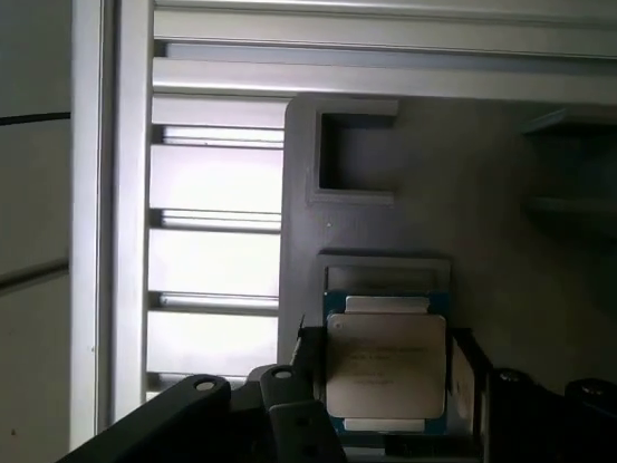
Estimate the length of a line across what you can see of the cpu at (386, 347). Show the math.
Real size ≈ 4.8 cm
Edge pixels: (385, 430), (387, 295)
Size in pixels = sqrt((387 - 385)^2 + (430 - 295)^2) = 135 px
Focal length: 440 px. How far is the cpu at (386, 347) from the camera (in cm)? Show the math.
Distance from the camera = focal length * real size / size in pixels = 440 * 4.8 / 135 = 15.6 cm
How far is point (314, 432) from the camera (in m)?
0.086
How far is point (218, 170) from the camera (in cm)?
20.6
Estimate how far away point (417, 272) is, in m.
0.190
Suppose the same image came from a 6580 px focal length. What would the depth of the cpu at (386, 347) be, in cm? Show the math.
Distance from the camera = focal length * real size / size in pixels = 6580 * 4.8 / 135 = 234.0 cm
